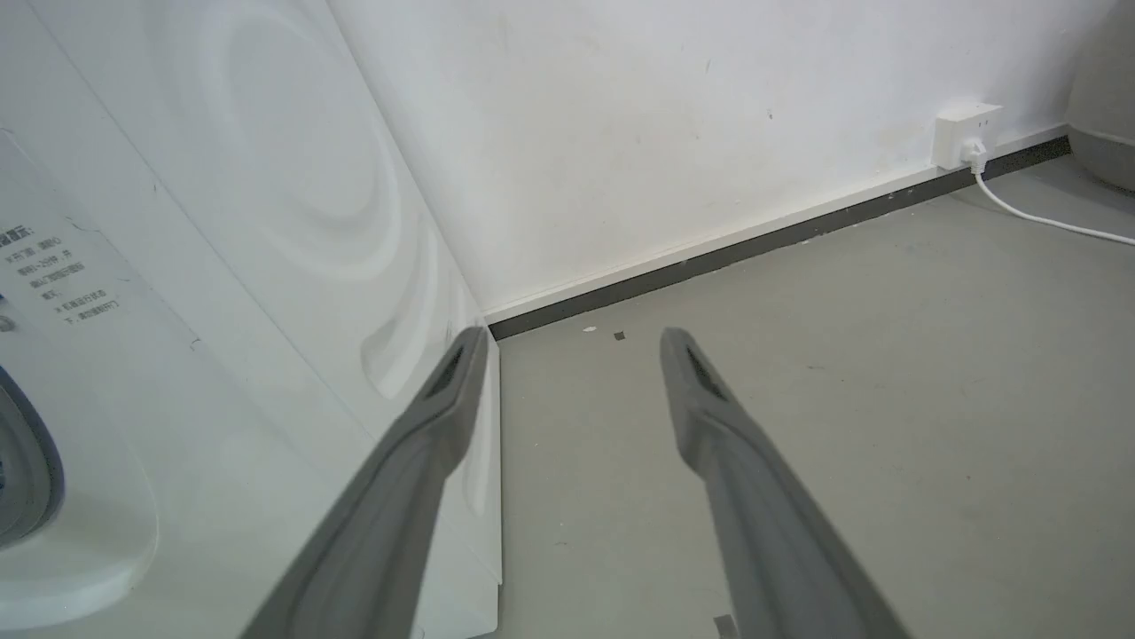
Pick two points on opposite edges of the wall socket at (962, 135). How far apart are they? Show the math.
True size ≈ 10.1 cm
Edges: (935, 131), (995, 140)
Size in the image = √((995 - 935)² + (140 - 131)²) = 61 px
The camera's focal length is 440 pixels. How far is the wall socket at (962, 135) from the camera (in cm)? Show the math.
Depth = focal length · true size / size in the image = 440 · 10.1 / 61 = 72.9 cm
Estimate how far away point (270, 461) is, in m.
0.253
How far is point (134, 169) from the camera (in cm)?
19.6
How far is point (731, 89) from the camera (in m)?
0.663
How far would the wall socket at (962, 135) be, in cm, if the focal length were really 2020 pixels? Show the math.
Depth = focal length · true size / size in the image = 2020 · 10.1 / 61 = 334.5 cm
